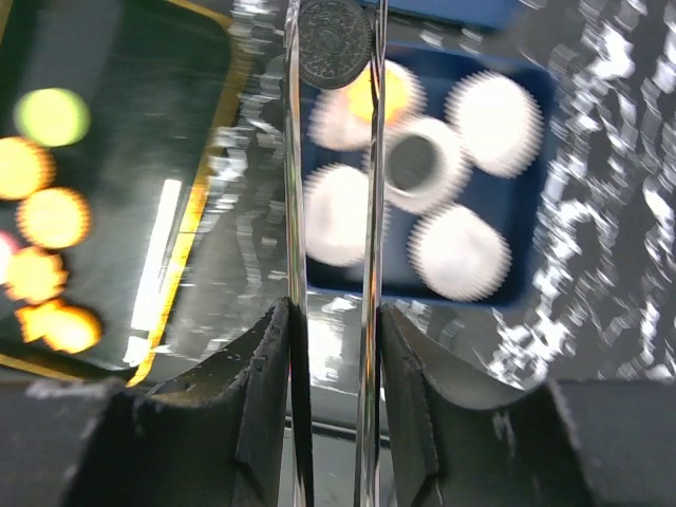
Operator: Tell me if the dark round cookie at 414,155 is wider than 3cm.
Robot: Yes
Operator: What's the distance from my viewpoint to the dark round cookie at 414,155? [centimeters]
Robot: 34.4cm
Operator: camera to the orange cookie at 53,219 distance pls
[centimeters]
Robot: 32.8cm
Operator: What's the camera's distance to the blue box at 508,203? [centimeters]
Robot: 35.9cm
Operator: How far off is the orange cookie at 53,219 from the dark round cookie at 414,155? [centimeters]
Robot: 29.7cm
